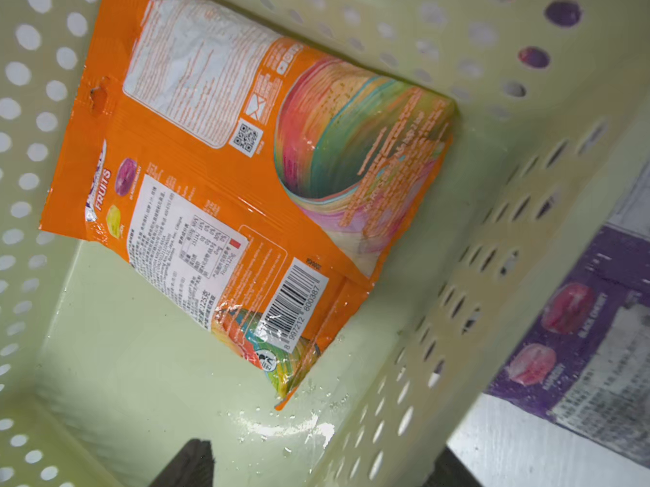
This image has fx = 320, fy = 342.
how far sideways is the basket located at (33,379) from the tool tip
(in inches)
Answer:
left: 7 in
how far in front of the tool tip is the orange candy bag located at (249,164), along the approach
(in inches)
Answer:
roughly 3 in
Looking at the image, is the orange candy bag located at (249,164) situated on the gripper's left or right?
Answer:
left
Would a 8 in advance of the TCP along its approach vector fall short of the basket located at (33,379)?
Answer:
no
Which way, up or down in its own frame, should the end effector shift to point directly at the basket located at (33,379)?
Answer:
down
